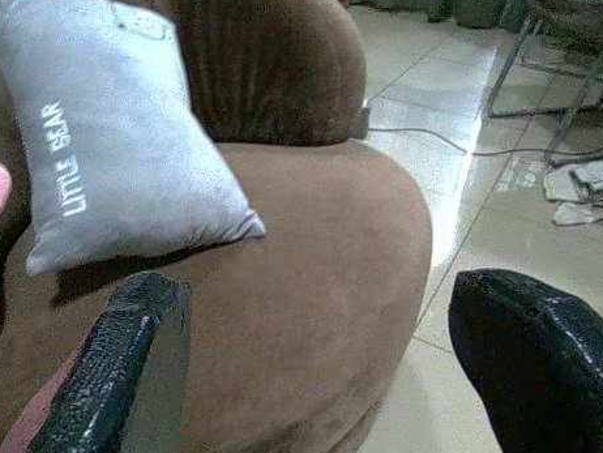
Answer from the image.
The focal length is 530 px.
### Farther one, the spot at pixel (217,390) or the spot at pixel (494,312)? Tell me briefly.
Looks like the spot at pixel (217,390).

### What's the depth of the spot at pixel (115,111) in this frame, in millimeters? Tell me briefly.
Around 597 mm.

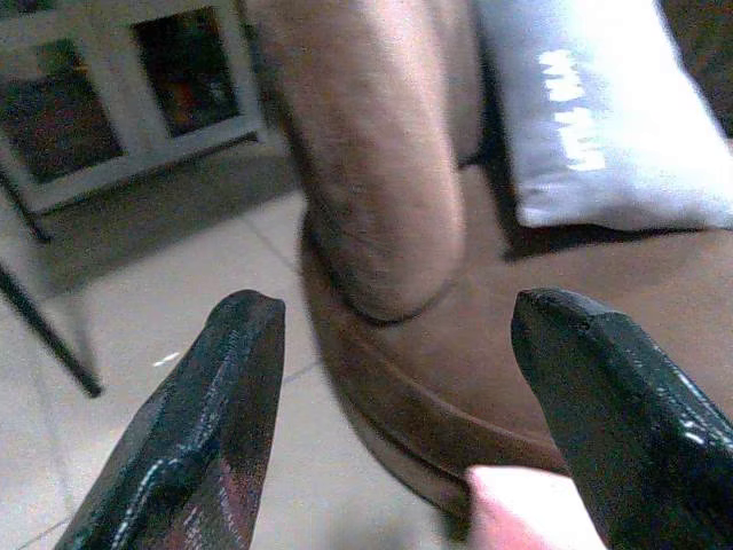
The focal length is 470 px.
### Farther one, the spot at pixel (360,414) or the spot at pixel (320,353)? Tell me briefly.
Looks like the spot at pixel (320,353).

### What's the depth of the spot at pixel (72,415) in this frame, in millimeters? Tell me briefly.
Around 841 mm.

